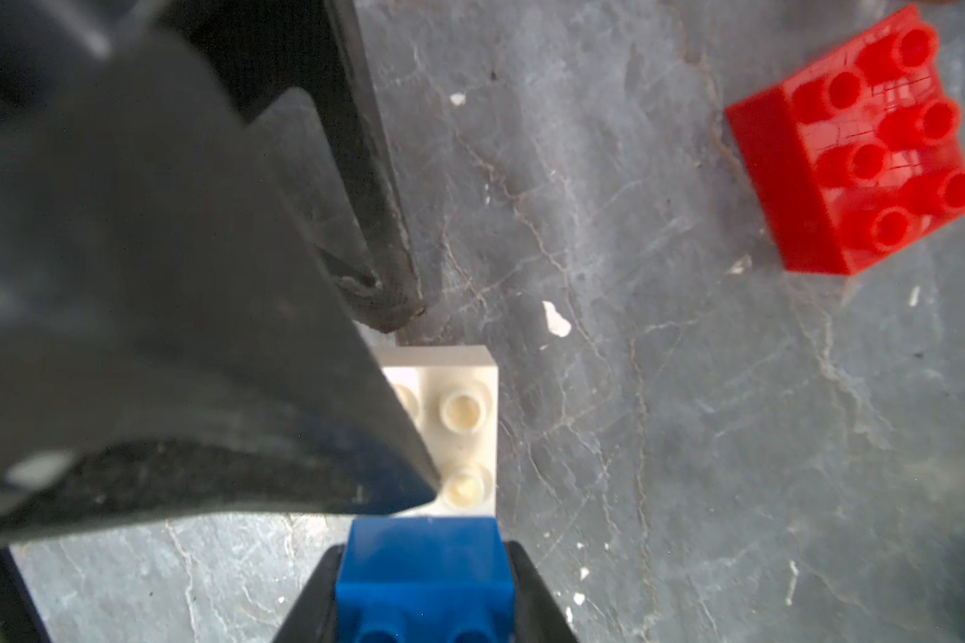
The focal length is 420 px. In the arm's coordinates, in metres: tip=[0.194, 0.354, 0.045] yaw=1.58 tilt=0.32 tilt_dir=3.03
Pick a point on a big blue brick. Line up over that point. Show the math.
Big blue brick: pixel (427, 574)
Where the gripper would land: (424, 565)
Error right in the image ≈ -0.001 m
Error up in the image ≈ 0.012 m (measured in the arm's xy plane; from this camera angle, the point appears below the landing spot)
Image right, in the arm's axes = (cos(yaw), sin(yaw)) = (cos(1.58), sin(1.58)) = (-0.009, 1.000)
Image up, in the arm's axes = (-sin(yaw), cos(yaw)) = (-1.000, -0.009)
Move = error right × image right + error up × image up = -0.001 × (-0.009, 1.000) + 0.012 × (-1.000, -0.009) = (-0.012, -0.001) m
New position = tip + move = (0.194, 0.354) + (-0.012, -0.001) = (0.182, 0.353) m
Distance to move = √((-0.012)² + (-0.001)²) = 0.012 m
Lined up to begin with (within 0.02 m)? 0.012 < 0.02, so yes
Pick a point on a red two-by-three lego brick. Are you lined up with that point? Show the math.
Red two-by-three lego brick: pixel (847, 138)
Where the gripper would land: (424, 565)
Error right in the image ≈ 0.102 m
Error up in the image ≈ 0.091 m
Image right, in the arm's axes = (cos(yaw), sin(yaw)) = (cos(1.58), sin(1.58)) = (-0.009, 1.000)
Image up, in the arm's axes = (-sin(yaw), cos(yaw)) = (-1.000, -0.009)
Move = error right × image right + error up × image up = 0.102 × (-0.009, 1.000) + 0.091 × (-1.000, -0.009) = (-0.092, 0.101) m
New position = tip + move = (0.194, 0.354) + (-0.092, 0.101) = (0.102, 0.455) m
Distance to move = √((-0.092)² + 0.101²) = 0.137 m
Lined up (within 0.02 m)? 0.137 ≥ 0.02, so no
